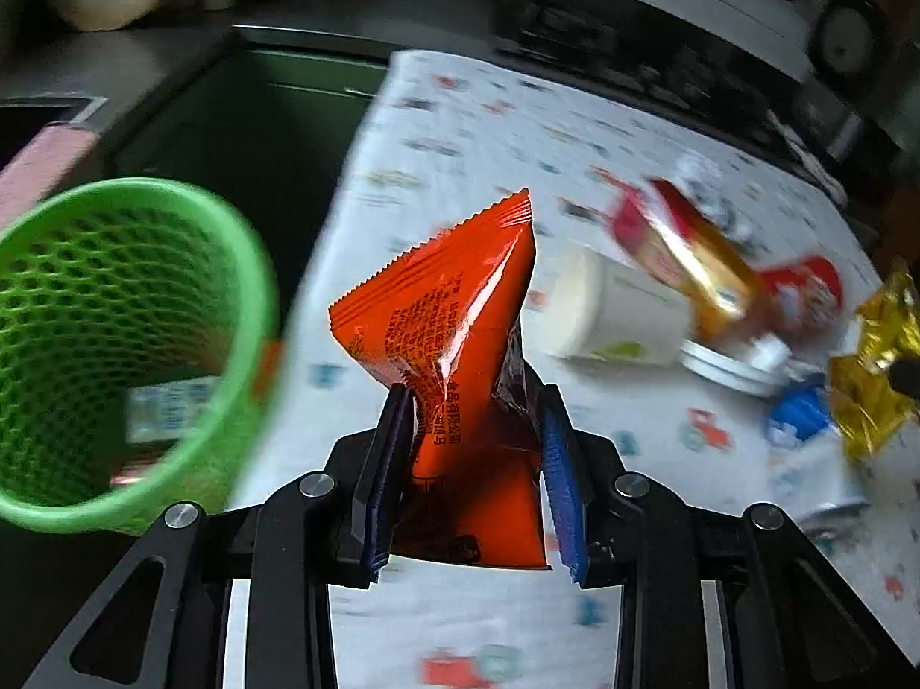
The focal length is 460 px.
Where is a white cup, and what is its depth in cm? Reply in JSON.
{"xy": [613, 315], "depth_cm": 25.6}
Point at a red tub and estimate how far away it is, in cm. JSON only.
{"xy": [804, 293], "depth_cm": 31.2}
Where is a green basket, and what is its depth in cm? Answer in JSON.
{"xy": [99, 352], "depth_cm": 33.8}
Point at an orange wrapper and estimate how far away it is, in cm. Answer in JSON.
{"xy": [449, 337], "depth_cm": 9.8}
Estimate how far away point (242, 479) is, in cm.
19.5
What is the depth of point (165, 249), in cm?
32.1
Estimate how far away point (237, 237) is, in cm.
27.7
